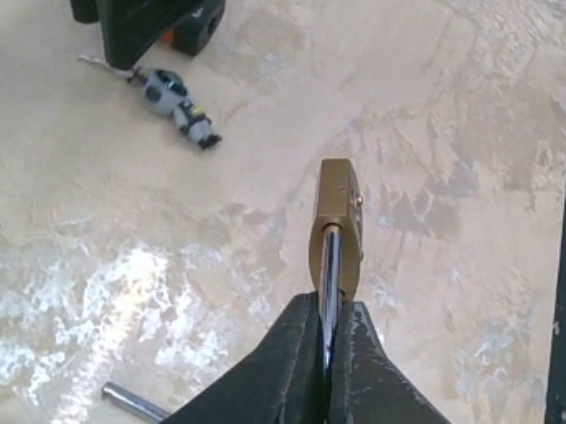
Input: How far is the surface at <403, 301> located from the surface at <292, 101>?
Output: Best guess: 145 mm.
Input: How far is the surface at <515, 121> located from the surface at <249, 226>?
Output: Best guess: 228 mm.
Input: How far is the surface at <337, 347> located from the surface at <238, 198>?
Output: Best guess: 260 mm.
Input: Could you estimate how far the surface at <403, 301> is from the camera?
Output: Approximately 362 mm.
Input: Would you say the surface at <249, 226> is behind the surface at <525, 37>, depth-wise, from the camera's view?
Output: No
